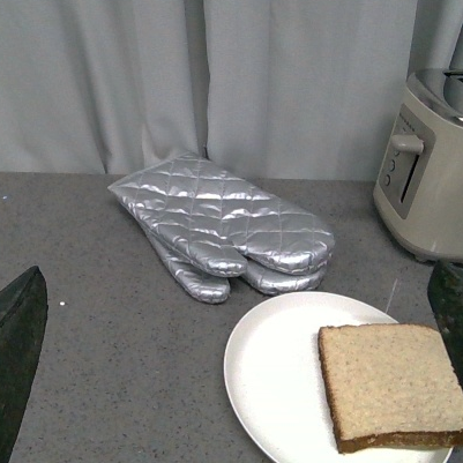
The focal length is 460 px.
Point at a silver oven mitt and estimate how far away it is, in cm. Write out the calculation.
Pixel: (204, 219)
Edges: (114, 183), (314, 287)
Size in the image = √((314 − 114)² + (287 − 183)²) = 225 px
Physical size ≈ 27.7 cm
Distance from the camera = focal length × physical size ÷ size in the image = 460 × 27.7 ÷ 225 = 56.6 cm
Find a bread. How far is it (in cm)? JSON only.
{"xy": [394, 394], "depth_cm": 36.9}
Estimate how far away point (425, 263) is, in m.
0.54
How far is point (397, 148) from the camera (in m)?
0.50
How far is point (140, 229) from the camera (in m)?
0.58
